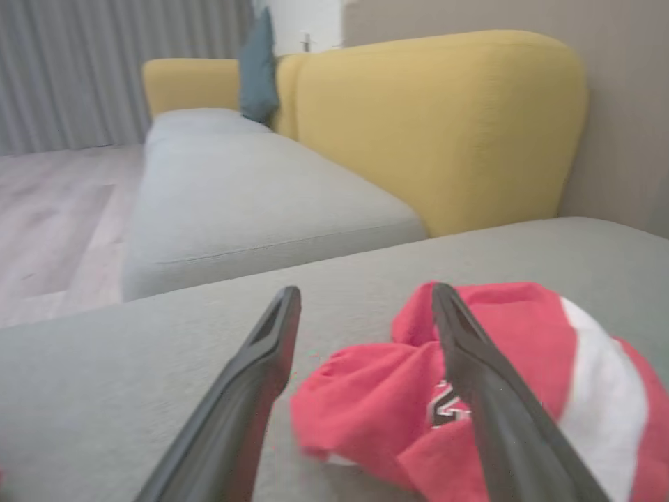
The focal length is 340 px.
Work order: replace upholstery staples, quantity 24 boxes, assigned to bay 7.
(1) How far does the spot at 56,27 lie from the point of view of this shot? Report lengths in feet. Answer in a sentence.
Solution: It's 9.0 ft away.
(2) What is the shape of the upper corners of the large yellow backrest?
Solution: The upper corners of the yellow backrest are rounded.
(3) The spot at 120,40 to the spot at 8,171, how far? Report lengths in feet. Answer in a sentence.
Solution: It comes to 4.5 ft.
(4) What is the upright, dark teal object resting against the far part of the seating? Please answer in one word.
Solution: Pillow
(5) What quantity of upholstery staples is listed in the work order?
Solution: The work order lists 24 boxes of upholstery staples.
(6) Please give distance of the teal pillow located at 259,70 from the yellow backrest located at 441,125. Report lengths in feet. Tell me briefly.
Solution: ~4.3 ft
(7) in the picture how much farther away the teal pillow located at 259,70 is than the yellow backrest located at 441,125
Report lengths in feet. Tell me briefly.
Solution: About 3.3 ft further away.
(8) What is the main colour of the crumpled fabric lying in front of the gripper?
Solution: The crumpled fabric is mainly red.
